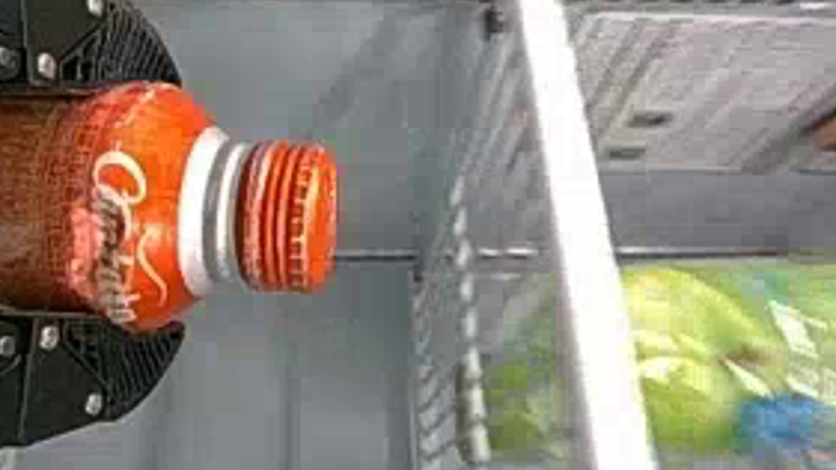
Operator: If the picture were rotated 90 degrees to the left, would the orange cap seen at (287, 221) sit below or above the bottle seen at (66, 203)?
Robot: above
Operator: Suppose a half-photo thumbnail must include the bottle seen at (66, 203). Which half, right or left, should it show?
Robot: left
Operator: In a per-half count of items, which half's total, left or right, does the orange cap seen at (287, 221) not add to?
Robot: right
